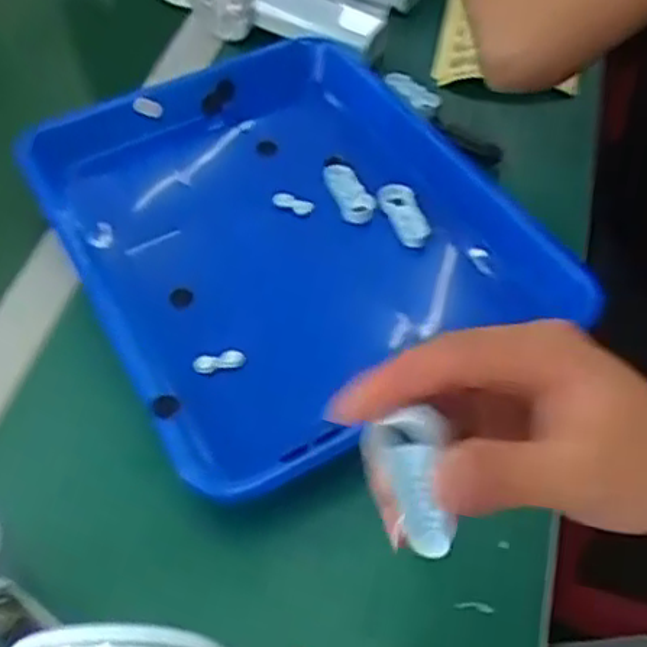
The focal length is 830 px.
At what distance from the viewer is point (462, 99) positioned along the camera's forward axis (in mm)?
608

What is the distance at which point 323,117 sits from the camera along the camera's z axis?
23.66 inches

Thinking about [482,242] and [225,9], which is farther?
[225,9]

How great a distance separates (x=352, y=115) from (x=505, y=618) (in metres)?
0.342

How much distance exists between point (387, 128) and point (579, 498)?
34.3cm

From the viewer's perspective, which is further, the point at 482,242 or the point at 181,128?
the point at 181,128

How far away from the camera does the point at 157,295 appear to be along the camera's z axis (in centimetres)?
48.4

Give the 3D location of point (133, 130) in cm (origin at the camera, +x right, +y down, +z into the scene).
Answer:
(-13.0, -13.2, 57.6)

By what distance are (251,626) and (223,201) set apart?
0.259 meters

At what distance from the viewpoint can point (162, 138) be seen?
1.938ft

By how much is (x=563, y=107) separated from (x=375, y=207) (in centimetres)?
18.6

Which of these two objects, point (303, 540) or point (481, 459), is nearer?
point (481, 459)

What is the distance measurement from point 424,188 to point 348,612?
0.852 feet

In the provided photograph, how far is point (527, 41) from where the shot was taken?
0.484 m

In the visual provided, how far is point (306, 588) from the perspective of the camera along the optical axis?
43.7 cm

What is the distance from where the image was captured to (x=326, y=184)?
1.788 feet

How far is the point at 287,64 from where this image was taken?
0.600 metres

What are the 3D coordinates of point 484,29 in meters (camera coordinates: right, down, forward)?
(0.089, -0.163, 0.474)

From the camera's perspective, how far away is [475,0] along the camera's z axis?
0.455 m

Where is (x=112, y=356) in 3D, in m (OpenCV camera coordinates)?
(-0.112, 0.018, 0.437)

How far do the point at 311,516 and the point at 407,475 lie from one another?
18.1 centimetres

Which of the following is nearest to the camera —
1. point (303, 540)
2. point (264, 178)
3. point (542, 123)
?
point (303, 540)

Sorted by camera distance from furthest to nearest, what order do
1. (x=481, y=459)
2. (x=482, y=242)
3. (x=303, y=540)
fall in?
(x=482, y=242) → (x=303, y=540) → (x=481, y=459)
